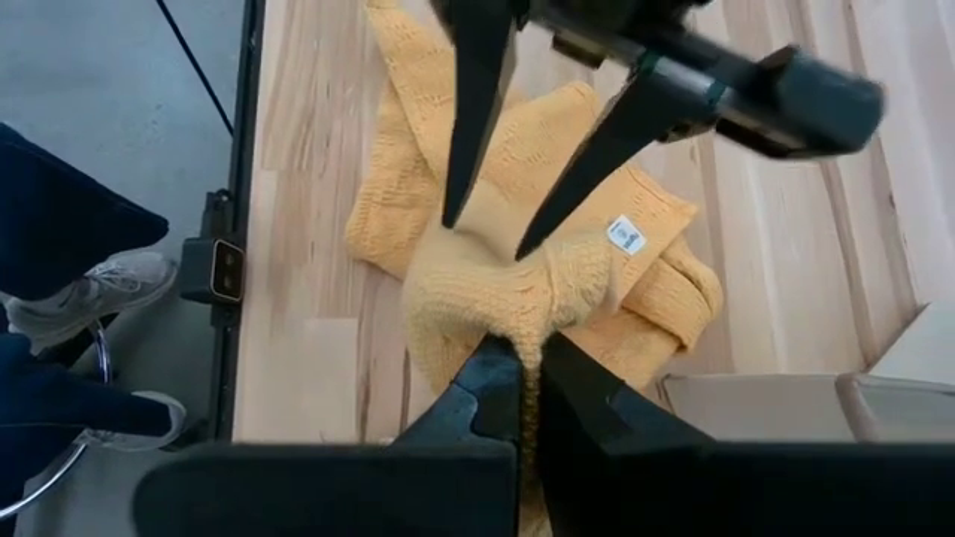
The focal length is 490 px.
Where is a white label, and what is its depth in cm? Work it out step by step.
Location: (624, 233)
Edges: (612, 223), (639, 250)
Size in pixels = sqrt((639 - 612)**2 + (250 - 223)**2) = 38 px
True size ~ 3.4 cm
Depth = focal length * true size / size in pixels = 490 * 3.4 / 38 = 43.8 cm
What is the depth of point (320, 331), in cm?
40.2
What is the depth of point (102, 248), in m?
0.743
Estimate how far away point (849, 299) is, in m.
0.415
